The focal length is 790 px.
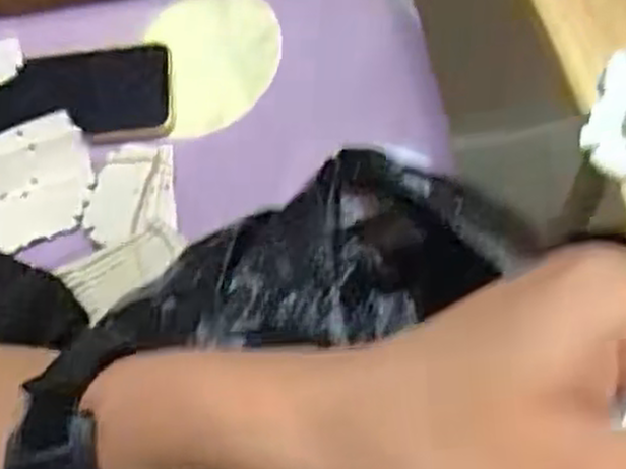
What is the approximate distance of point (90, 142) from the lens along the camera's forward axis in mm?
535

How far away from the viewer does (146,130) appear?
21.33 inches

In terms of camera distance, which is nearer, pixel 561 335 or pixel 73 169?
pixel 561 335

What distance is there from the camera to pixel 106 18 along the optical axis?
23.00 inches

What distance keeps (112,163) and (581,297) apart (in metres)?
0.407

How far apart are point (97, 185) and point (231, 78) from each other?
120 mm

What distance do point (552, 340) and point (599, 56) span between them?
245 mm

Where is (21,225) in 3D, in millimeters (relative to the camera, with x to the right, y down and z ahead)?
(-191, -6, 519)

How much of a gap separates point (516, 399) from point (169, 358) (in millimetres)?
98

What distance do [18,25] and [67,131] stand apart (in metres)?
0.127

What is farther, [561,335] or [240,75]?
[240,75]

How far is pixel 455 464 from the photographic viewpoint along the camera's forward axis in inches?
6.33

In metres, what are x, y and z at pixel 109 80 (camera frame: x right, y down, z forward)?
(-0.144, -0.109, 0.552)

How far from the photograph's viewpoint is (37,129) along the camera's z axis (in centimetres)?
52.3

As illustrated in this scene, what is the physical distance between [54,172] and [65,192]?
0.017 meters

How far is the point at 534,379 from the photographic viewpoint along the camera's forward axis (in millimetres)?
159

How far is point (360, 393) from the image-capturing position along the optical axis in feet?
0.591

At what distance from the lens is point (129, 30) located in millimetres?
572

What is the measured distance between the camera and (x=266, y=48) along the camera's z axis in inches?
21.78

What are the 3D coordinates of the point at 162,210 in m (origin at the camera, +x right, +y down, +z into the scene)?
(-0.099, -0.016, 0.516)
